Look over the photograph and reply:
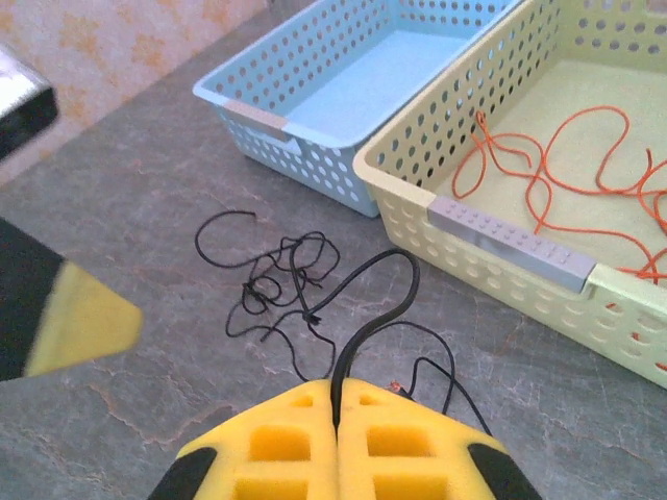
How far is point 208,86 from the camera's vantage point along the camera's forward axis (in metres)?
0.381

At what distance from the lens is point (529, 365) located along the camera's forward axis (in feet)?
0.749

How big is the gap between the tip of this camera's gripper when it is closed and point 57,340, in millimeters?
91

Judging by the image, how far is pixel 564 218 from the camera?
27.8 centimetres

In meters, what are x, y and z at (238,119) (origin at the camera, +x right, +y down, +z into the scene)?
(-0.082, -0.105, 0.334)

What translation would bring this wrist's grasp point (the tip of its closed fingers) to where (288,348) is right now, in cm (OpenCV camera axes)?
(-3.4, 3.3, 18.1)

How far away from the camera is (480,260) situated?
23.2 centimetres

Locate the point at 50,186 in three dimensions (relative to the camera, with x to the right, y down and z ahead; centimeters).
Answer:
(-35.6, -7.4, 50.1)

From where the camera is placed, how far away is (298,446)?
7.2cm

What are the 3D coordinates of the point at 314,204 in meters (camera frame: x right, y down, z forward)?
(-0.021, -0.037, 0.357)

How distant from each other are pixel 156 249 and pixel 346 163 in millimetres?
205

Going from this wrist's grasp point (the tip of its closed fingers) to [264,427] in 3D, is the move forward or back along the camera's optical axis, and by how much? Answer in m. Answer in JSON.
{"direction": "back", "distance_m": 0.022}

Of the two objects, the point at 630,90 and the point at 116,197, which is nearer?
the point at 630,90

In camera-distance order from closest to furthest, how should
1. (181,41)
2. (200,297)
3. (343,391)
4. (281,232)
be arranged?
(343,391) → (200,297) → (281,232) → (181,41)

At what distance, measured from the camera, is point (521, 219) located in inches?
11.30

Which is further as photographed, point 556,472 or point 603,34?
point 603,34

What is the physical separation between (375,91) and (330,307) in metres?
0.267

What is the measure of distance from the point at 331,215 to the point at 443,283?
0.114 metres

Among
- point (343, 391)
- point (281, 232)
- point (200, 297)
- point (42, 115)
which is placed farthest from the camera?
point (281, 232)

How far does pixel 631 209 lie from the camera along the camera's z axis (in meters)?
0.269

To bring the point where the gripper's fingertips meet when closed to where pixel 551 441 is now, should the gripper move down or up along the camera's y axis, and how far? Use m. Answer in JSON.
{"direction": "down", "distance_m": 0.063}

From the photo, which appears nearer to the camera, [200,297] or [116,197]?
[200,297]

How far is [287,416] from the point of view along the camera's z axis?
74 millimetres

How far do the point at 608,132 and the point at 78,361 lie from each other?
0.372 meters

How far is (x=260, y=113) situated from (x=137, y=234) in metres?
0.183

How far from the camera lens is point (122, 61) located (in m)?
0.610
